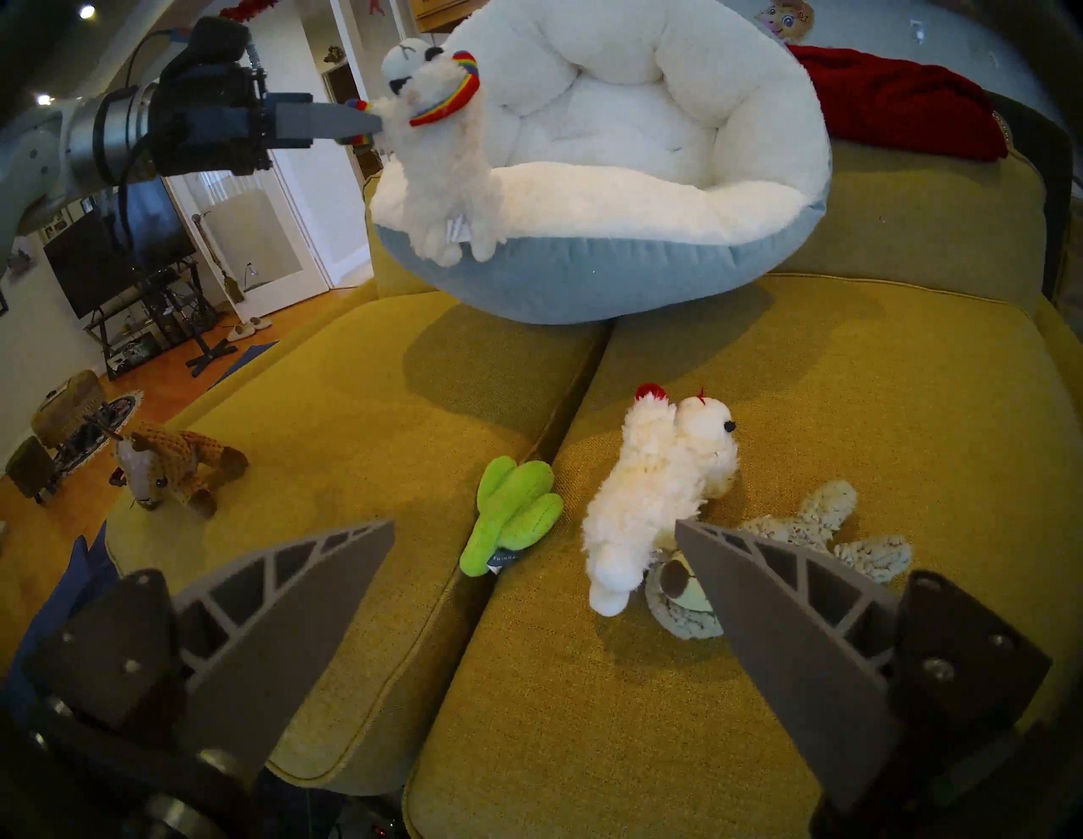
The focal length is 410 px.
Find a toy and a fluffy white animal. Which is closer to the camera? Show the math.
Toy: pixel (520, 511), depth ≈ 31.2 cm
Fluffy white animal: pixel (678, 453), depth ≈ 25.6 cm
Depths: 25.6 < 31.2
Closer: fluffy white animal
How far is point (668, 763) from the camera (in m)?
0.183
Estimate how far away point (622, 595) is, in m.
0.227
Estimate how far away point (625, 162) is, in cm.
53.2
